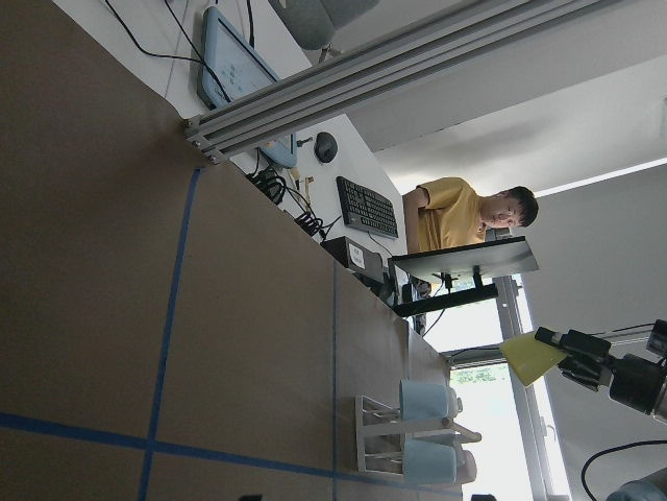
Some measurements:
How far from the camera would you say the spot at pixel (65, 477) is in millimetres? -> 395
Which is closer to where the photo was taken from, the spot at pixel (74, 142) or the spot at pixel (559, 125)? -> spot at pixel (74, 142)
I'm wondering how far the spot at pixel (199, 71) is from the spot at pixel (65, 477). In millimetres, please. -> 704
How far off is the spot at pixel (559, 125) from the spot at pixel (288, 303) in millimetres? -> 2163
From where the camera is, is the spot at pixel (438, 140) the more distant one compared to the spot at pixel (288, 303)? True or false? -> true
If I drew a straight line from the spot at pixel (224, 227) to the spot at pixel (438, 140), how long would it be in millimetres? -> 2036
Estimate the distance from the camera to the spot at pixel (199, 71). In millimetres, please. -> 877
